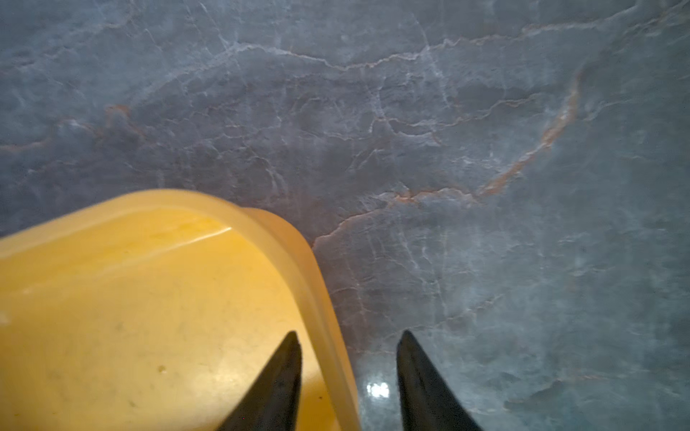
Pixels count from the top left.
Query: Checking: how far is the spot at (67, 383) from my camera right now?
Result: I'd say 147 millimetres.
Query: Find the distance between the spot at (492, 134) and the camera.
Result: About 131 millimetres.
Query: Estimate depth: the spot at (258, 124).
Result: Roughly 136 millimetres from the viewpoint.
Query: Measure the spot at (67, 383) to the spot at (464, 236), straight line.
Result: Around 250 millimetres.
